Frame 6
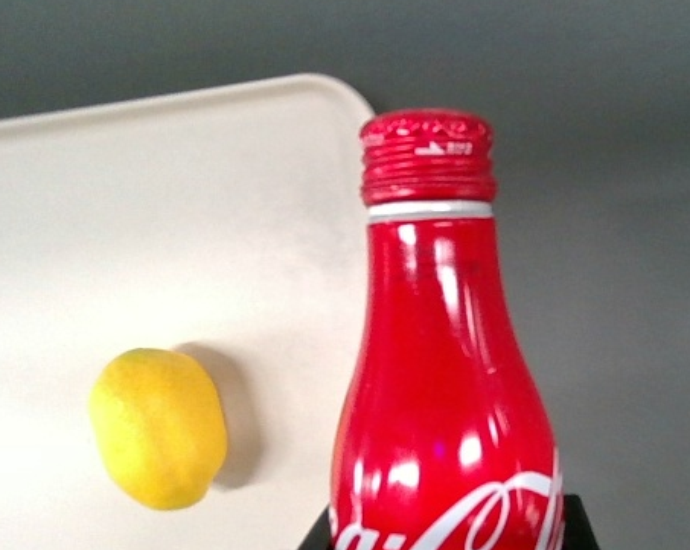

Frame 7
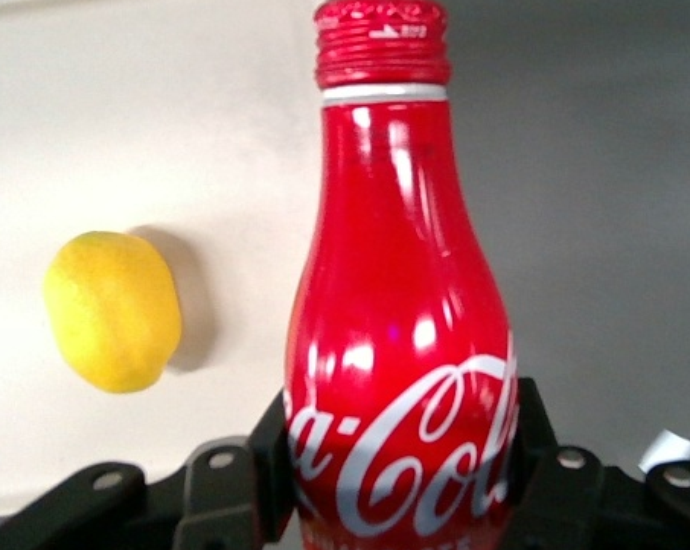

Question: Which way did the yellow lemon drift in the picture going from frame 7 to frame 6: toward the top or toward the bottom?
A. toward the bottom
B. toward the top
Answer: A

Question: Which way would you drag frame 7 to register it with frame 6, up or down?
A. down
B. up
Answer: A

